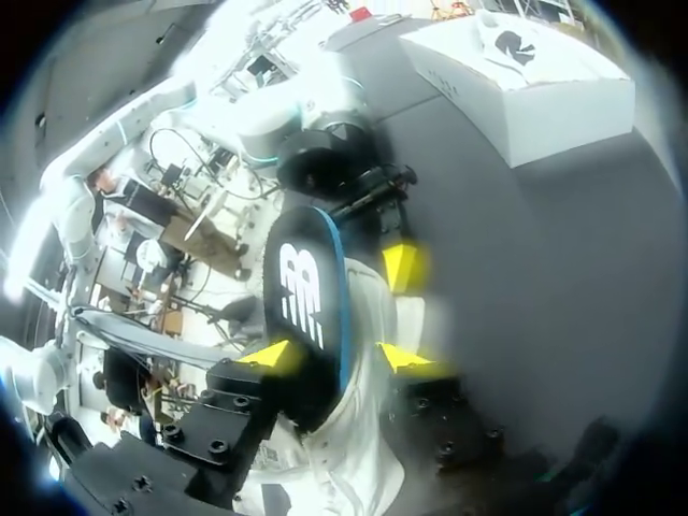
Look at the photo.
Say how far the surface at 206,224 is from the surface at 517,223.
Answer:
Somewhere around 2144 mm.
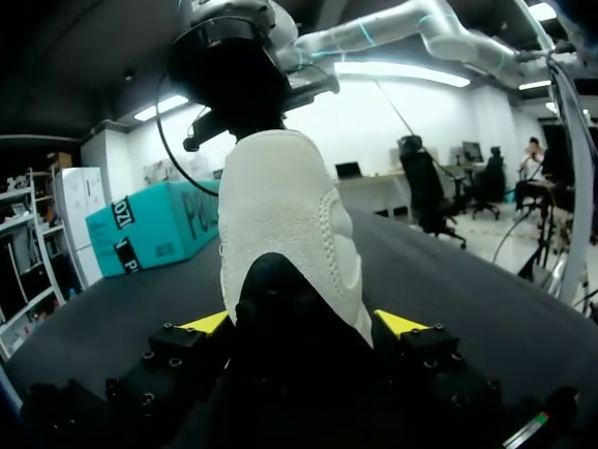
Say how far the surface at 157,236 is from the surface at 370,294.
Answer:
Somewhere around 389 mm.
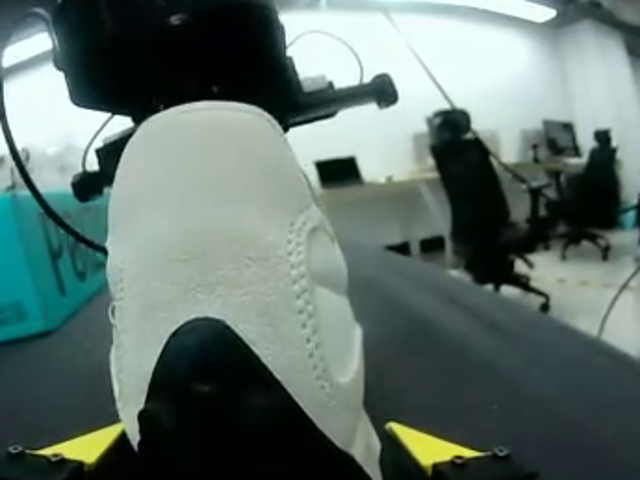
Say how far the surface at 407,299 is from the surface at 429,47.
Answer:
Somewhere around 3847 mm.
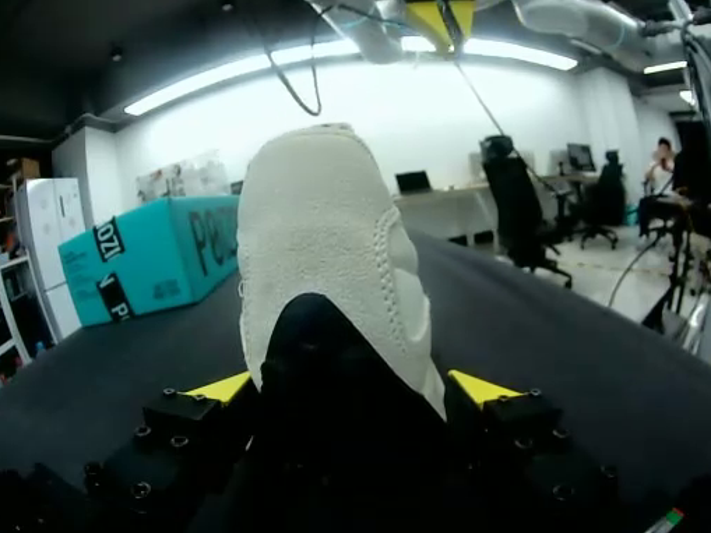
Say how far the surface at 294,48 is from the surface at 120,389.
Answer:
Somewhere around 3115 mm.
